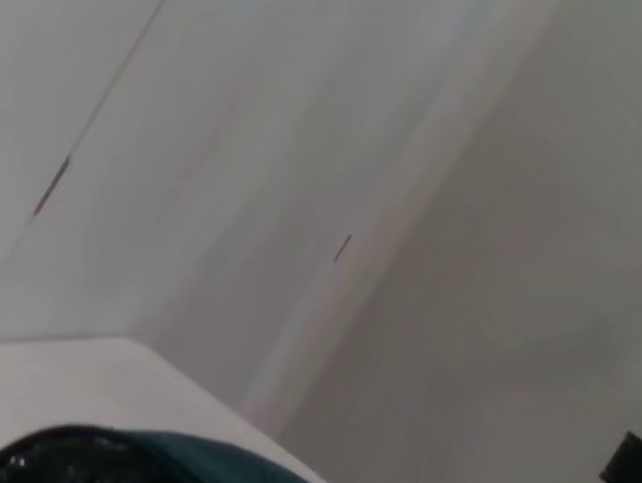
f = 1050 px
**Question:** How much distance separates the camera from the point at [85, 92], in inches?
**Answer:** The point at [85, 92] is at a depth of 24.6 in.

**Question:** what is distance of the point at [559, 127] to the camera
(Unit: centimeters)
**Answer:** The camera sees the point at [559, 127] at a depth of 162.8 cm.

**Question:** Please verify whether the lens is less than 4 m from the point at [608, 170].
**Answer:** Yes

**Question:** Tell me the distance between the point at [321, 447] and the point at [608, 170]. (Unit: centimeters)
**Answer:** Straight-line distance, the point at [321, 447] to the point at [608, 170]: 61.3 cm.

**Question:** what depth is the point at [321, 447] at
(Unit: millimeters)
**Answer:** In camera coordinates, the point at [321, 447] has a depth of 1676 mm.

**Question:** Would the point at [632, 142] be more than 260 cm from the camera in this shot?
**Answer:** No

